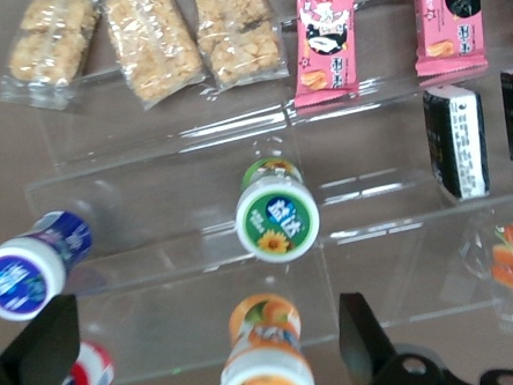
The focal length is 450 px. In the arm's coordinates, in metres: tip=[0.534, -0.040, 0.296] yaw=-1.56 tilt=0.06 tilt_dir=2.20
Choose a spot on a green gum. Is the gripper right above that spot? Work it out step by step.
Green gum: at (274, 215)
Where the gripper would land: (247, 149)
Offset right in the picture ~ 0.024 m
Offset up in the picture ~ -0.016 m
Picture right, in the arm's axes = (cos(yaw), sin(yaw)) = (cos(-1.56), sin(-1.56)) = (0.011, -1.000)
Picture up, in the arm's axes = (-sin(yaw), cos(yaw)) = (1.000, 0.011)
Move = offset right * picture right + offset up * picture up = 0.024 * (0.011, -1.000) + (-0.016) * (1.000, 0.011) = (-0.016, -0.024) m
New position = tip + move = (0.534, -0.040) + (-0.016, -0.024) = (0.518, -0.064) m
Distance to move = sqrt((-0.016)**2 + (-0.024)**2) = 0.029 m
Lined up (within 0.02 m)? 0.029 >= 0.02, so no
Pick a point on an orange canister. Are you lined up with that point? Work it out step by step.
Orange canister: at (265, 383)
Where the gripper would land: (247, 149)
Offset right in the picture ~ 0.017 m
Offset up in the picture ~ -0.091 m
Picture right, in the arm's axes = (cos(yaw), sin(yaw)) = (cos(-1.56), sin(-1.56)) = (0.011, -1.000)
Picture up, in the arm's axes = (-sin(yaw), cos(yaw)) = (1.000, 0.011)
Move = offset right * picture right + offset up * picture up = 0.017 * (0.011, -1.000) + (-0.091) * (1.000, 0.011) = (-0.091, -0.018) m
New position = tip + move = (0.534, -0.040) + (-0.091, -0.018) = (0.443, -0.058) m
Distance to move = sqrt((-0.091)**2 + (-0.018)**2) = 0.093 m
Lined up (within 0.02 m)? 0.093 >= 0.02, so no
